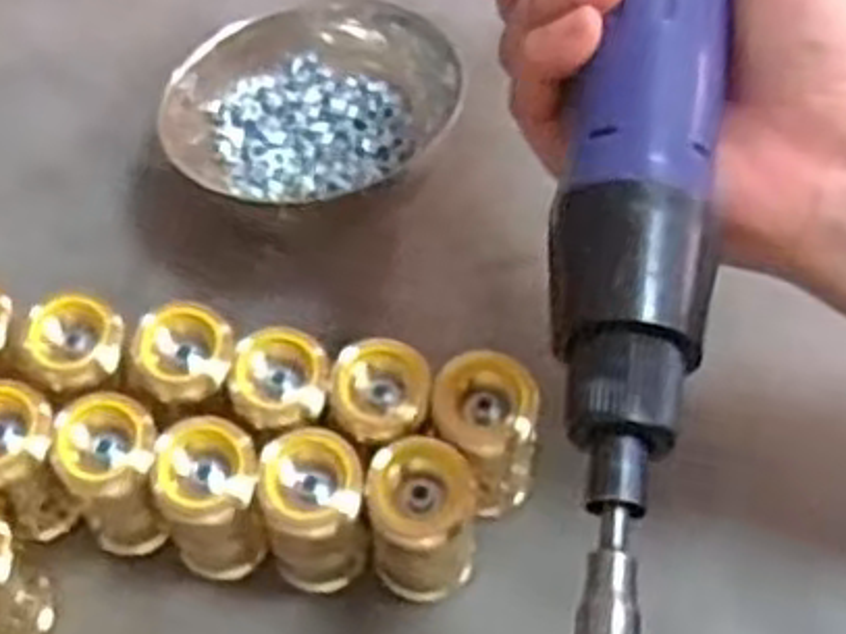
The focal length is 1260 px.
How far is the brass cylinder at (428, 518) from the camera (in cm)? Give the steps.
Opposite edges: (421, 434), (421, 603)
Actual size ~ 5.1 cm
Apparent size = 603 - 434 = 169 px
Distance = focal length * actual size / apparent size = 1260 * 5.1 / 169 = 38.0 cm
